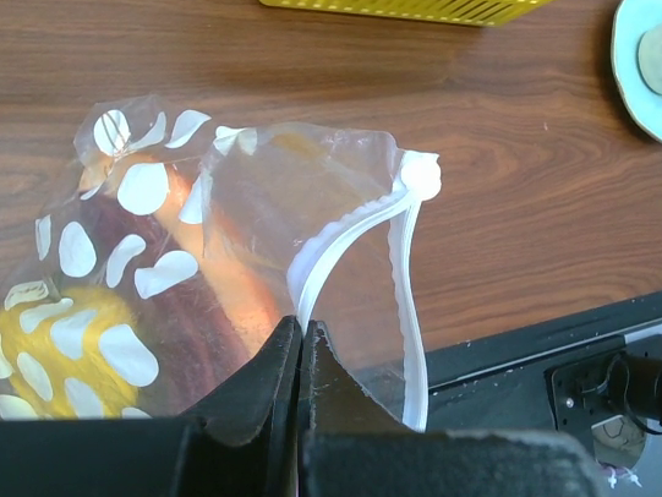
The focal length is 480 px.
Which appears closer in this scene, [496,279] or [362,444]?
[362,444]

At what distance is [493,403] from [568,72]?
1.224 ft

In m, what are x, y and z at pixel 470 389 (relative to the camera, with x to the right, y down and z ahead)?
(0.133, 0.135, 0.453)

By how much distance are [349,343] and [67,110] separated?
0.28 m

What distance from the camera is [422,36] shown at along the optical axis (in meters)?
0.46

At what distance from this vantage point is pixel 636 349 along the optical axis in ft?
1.78

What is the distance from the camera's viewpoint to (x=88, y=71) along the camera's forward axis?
0.34 m

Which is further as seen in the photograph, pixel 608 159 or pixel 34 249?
pixel 608 159

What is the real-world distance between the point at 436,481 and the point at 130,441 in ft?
0.07

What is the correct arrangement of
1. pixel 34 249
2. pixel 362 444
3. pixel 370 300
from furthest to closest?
pixel 370 300 → pixel 34 249 → pixel 362 444

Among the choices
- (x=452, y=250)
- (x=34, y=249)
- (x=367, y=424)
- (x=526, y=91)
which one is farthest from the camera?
(x=526, y=91)

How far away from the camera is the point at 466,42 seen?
1.569 feet

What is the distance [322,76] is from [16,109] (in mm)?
232

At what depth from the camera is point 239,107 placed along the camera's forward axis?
1.251 feet

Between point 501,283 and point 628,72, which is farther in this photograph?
point 628,72

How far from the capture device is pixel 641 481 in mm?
538

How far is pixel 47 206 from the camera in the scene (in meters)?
0.32

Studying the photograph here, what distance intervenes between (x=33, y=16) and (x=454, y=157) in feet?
1.18

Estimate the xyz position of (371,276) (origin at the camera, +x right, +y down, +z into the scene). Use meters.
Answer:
(0.035, 0.024, 0.418)

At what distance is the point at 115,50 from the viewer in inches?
13.64

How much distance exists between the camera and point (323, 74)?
1.353 feet

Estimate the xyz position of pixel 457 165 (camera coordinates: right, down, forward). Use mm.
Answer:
(123, -80, 464)

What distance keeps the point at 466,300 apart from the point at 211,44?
32.1cm
